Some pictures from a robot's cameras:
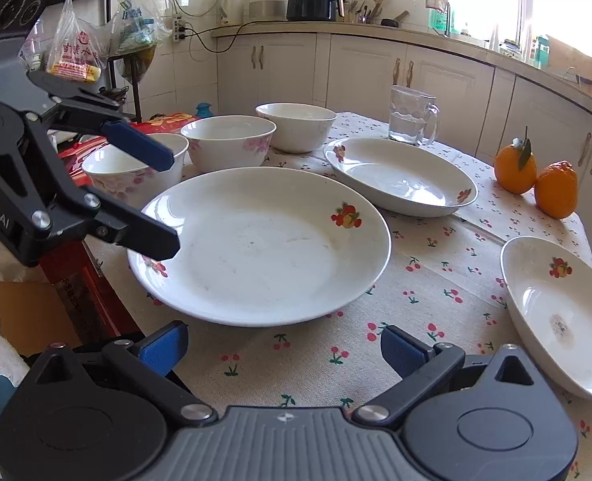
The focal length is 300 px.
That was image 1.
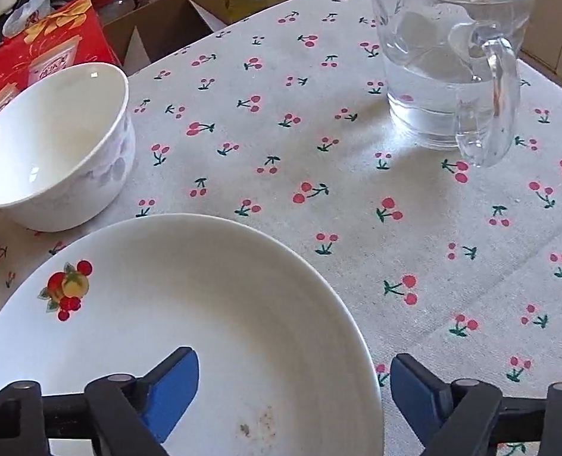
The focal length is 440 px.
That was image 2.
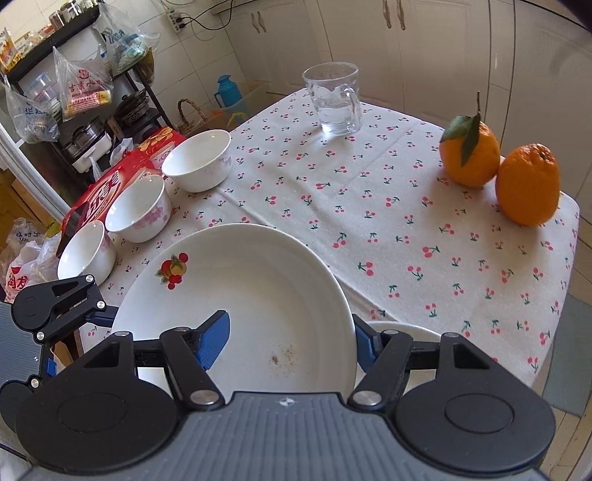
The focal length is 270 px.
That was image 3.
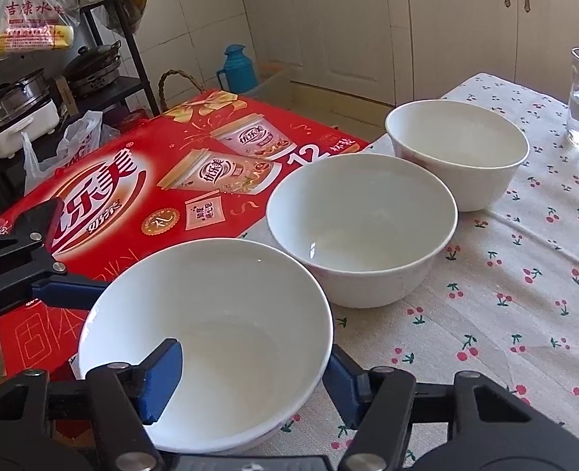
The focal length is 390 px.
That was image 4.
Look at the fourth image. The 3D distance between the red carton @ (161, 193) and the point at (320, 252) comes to 22.7 cm.
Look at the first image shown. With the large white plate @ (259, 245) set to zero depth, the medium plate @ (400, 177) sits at 14.2 cm.
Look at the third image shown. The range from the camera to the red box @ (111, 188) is 59.1 cm.
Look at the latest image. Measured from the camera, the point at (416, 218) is 24.3 cm away.
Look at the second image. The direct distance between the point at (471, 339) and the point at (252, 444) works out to 10.2 cm.
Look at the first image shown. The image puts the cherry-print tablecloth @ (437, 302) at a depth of 20.2 cm.
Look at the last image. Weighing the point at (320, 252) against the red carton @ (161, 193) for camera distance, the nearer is the point at (320, 252).
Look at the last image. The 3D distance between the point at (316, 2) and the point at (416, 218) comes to 145.9 cm.
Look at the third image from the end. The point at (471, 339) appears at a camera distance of 17.2 cm.
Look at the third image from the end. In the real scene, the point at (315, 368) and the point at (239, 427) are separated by 4.3 cm, point to point.
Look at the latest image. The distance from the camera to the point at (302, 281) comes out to 16.3 cm.
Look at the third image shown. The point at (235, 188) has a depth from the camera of 38.2 cm.
